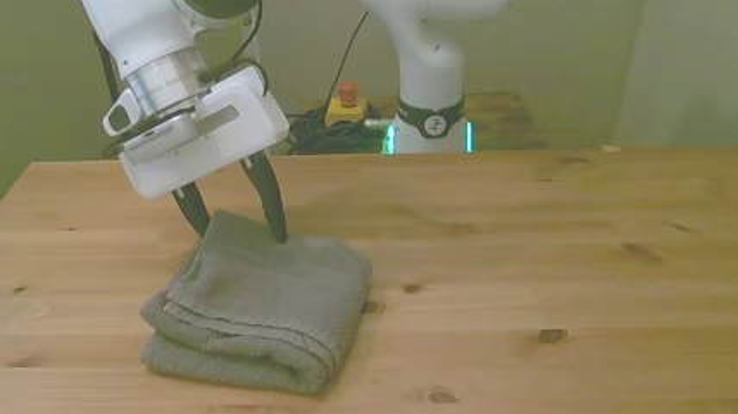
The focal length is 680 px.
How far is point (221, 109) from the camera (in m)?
0.691
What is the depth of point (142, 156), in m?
0.750
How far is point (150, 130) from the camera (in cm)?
72.3
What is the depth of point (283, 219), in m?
0.735
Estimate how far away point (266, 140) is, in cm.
68.3
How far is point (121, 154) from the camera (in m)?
0.748
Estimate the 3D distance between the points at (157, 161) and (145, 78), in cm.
10.1
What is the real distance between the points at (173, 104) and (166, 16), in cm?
8.9
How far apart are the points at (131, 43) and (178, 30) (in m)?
0.050
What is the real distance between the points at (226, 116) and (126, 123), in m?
0.113
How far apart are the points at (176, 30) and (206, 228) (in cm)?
21.6
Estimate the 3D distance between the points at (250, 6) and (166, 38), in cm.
10.1
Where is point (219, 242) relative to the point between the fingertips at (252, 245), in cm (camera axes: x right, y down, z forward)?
-3.9, -0.3, 1.7
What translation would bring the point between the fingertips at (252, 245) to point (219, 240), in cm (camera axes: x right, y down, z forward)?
-3.9, -0.5, 1.8
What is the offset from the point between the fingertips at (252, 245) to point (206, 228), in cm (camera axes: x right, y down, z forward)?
-5.3, -1.9, 0.4
